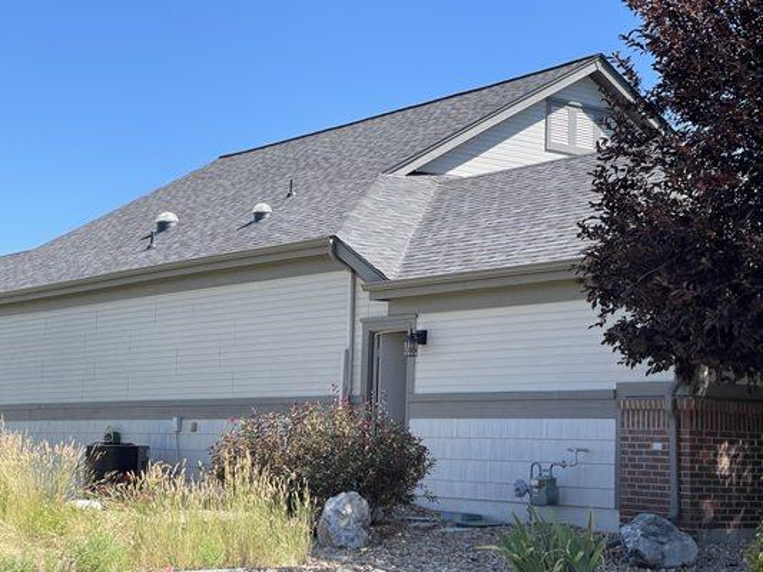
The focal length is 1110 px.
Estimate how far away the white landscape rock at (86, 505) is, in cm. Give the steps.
Endpoints: (70, 503), (102, 505)
Actual size ~ 34.0 cm
Size in pixels = sqrt((102 - 70)**2 + (505 - 503)**2) = 32 px
Depth = focal length * actual size / size in pixels = 1110 * 34.0 / 32 = 1179.4 cm
